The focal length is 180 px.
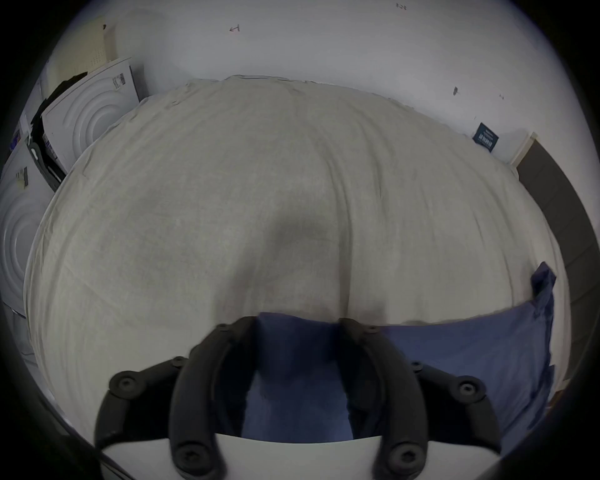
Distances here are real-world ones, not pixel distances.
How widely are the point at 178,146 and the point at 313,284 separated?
259 mm

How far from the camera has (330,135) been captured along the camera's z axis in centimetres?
21.4

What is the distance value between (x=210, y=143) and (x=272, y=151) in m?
0.093

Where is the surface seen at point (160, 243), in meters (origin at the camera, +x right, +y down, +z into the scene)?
(-0.121, 0.002, 0.124)

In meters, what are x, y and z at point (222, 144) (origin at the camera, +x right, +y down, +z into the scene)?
(-0.100, -0.124, 0.193)

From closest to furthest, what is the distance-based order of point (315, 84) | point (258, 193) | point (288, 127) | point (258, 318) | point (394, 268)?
point (258, 318) → point (394, 268) → point (258, 193) → point (288, 127) → point (315, 84)

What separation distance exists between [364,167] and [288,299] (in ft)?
0.526

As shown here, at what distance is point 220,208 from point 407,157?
0.849 ft

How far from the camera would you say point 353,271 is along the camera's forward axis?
122mm

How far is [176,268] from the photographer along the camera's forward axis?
4.54 inches

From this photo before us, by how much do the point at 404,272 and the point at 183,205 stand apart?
0.202 metres

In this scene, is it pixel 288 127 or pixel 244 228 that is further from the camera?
pixel 288 127

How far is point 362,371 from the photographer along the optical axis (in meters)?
0.061

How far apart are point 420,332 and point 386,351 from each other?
0.214 ft

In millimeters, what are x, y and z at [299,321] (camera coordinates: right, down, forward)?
(0, 48, 100)

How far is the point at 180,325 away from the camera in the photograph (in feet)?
0.316

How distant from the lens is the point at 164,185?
0.156 m

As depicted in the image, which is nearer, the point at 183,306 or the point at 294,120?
the point at 183,306

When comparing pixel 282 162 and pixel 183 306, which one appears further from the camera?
pixel 282 162

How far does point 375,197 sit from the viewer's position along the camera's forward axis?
15.9cm

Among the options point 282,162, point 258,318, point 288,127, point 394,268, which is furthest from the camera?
point 288,127

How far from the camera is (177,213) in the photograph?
0.139m

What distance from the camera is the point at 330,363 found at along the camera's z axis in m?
0.088
